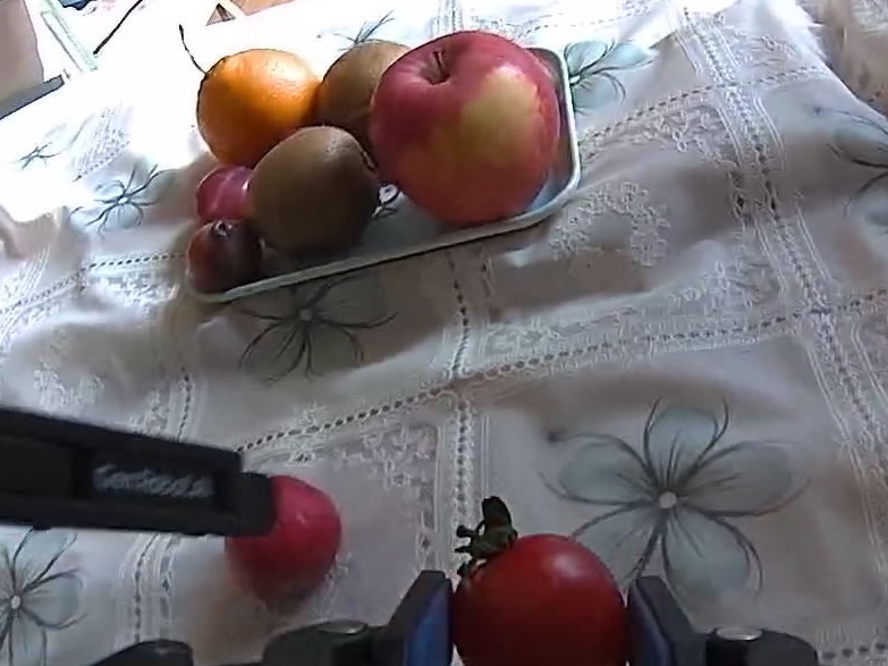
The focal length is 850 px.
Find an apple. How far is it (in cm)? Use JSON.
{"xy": [468, 107], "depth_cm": 29.3}
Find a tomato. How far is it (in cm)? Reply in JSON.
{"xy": [286, 563], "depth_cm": 25.9}
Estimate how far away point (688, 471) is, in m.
0.26
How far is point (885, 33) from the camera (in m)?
0.35
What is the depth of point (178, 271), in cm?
38.2
